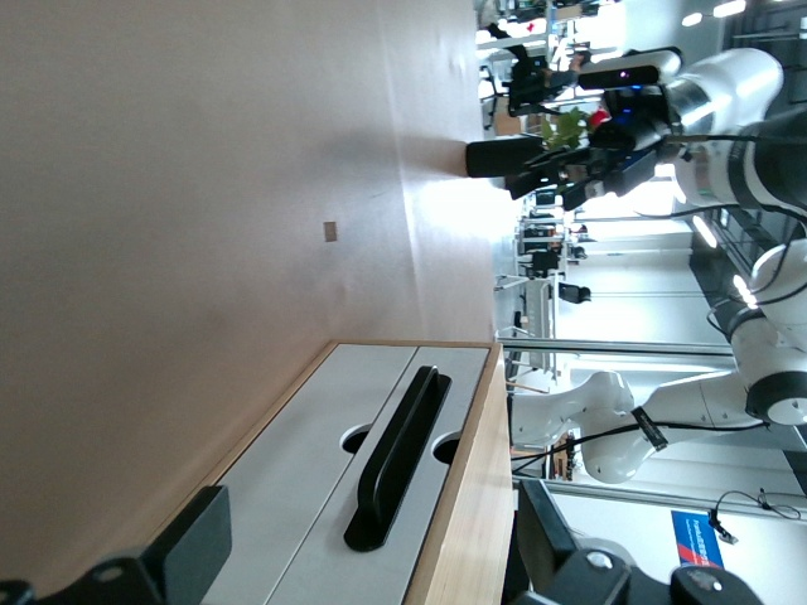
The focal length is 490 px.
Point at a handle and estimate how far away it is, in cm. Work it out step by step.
Location: (391, 466)
Endpoints: (374, 450), (415, 467)
Size in pixels = √((415 − 374)² + (467 − 450)²) = 44 px
Real size ≈ 3.4 cm
Distance from the camera = focal length × real size / size in pixels = 490 × 3.4 / 44 = 37.9 cm
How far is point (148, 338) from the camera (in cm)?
34.3
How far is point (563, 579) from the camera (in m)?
0.099
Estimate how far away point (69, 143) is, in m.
0.290
